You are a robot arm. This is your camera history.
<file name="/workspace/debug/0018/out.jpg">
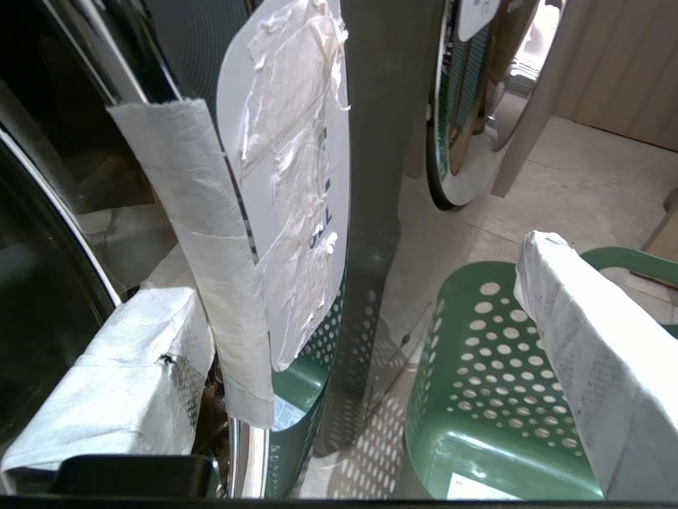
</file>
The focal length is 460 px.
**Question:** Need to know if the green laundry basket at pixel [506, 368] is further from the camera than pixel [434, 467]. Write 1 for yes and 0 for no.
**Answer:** 0

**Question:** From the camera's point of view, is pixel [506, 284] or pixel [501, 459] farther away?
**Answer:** pixel [501, 459]

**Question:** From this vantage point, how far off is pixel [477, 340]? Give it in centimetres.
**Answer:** ~50.7 cm

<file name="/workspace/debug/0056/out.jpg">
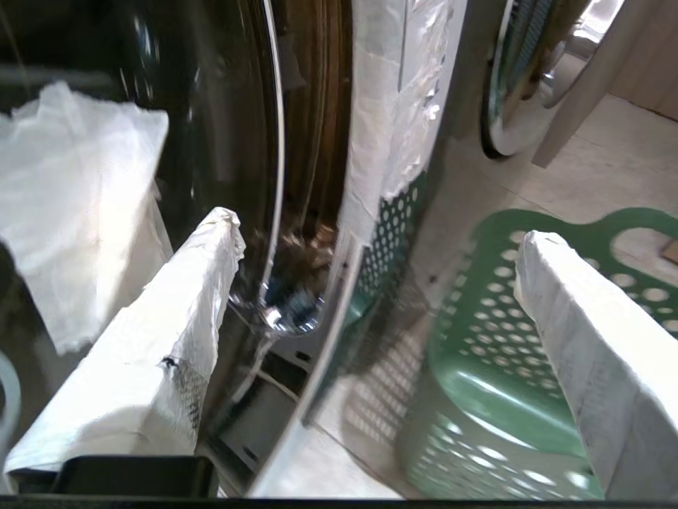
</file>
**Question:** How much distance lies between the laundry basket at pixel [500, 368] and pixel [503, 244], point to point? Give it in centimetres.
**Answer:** ~21.8 cm

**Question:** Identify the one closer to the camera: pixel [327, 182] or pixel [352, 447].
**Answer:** pixel [327, 182]

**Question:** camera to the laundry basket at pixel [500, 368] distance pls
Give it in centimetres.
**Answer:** ~65.1 cm

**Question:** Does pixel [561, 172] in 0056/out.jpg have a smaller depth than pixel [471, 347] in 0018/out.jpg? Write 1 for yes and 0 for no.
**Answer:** 0

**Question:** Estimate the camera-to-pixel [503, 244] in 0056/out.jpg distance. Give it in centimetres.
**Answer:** ~52.4 cm

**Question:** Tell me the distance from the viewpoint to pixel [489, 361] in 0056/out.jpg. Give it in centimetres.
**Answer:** ~65.2 cm

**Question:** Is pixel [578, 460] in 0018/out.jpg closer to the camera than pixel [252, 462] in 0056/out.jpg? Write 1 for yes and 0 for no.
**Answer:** 0

